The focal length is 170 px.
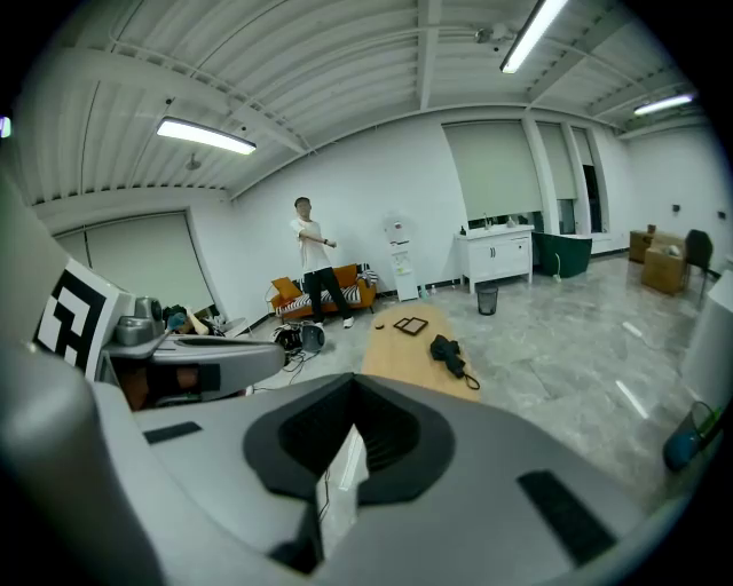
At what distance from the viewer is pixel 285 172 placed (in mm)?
2422

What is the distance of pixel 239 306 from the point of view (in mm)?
2861

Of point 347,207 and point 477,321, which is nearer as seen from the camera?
point 477,321

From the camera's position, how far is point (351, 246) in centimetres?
264.5

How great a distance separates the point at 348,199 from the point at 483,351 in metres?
2.520

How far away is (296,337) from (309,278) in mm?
732

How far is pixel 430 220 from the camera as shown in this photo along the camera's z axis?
226.3 cm

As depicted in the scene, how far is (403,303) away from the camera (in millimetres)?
2401

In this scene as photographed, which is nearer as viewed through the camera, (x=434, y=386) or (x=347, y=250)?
(x=434, y=386)

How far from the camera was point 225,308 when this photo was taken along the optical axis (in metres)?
2.578

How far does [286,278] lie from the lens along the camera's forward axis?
9.868 ft

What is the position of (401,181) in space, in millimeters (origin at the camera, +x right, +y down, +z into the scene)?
(619, -1621, 2162)

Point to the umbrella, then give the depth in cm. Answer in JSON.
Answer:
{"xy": [448, 353], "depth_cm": 66.6}

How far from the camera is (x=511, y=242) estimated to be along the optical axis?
1708mm

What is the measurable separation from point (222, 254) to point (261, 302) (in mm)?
1218

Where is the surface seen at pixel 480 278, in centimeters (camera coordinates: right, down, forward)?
(158.9, -21.7, 196.8)

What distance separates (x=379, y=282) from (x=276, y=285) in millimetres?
1747

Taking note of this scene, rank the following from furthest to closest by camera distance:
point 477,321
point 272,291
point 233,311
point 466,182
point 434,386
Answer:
1. point 272,291
2. point 233,311
3. point 466,182
4. point 477,321
5. point 434,386

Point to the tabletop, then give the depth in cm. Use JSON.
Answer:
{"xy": [401, 350], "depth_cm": 85.1}
